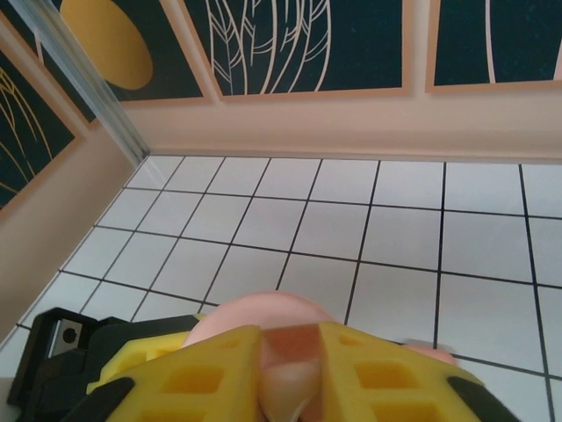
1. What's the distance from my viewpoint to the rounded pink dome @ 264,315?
About 97 mm
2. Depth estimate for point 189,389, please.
About 71 mm
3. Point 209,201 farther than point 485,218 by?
About 161 mm
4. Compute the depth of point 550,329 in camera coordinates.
About 357 mm
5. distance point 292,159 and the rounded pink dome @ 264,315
About 557 mm
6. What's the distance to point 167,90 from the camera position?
About 657 mm
